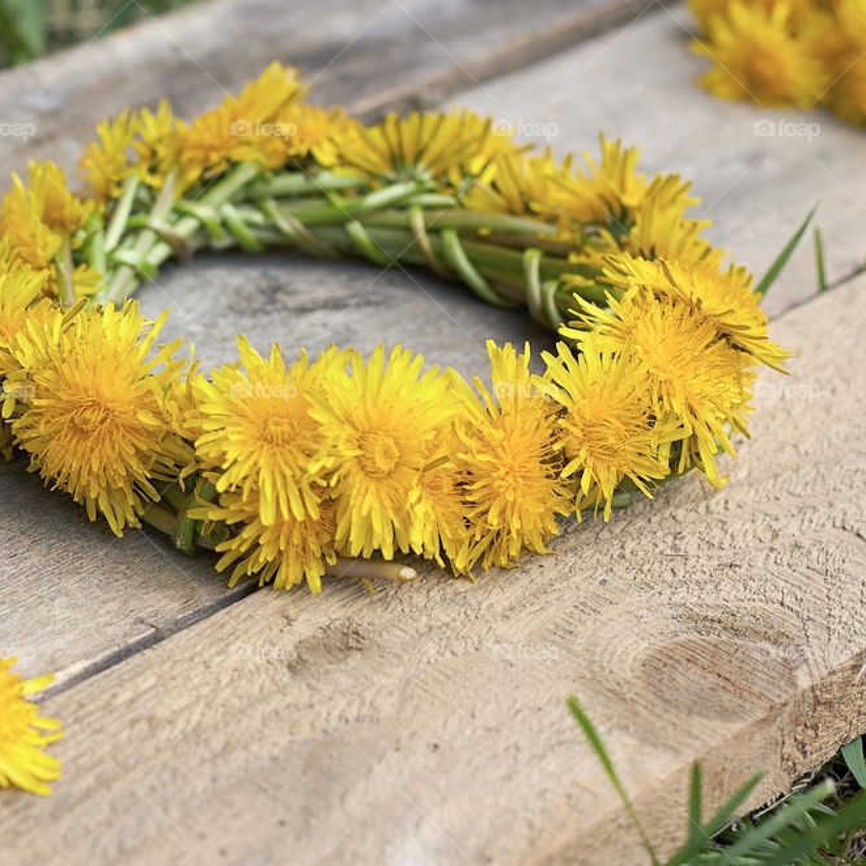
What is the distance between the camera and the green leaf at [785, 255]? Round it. 0.54 m.
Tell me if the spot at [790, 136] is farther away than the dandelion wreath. yes
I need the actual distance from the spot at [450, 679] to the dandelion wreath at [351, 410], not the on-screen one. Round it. Straight line: 0.06 m.
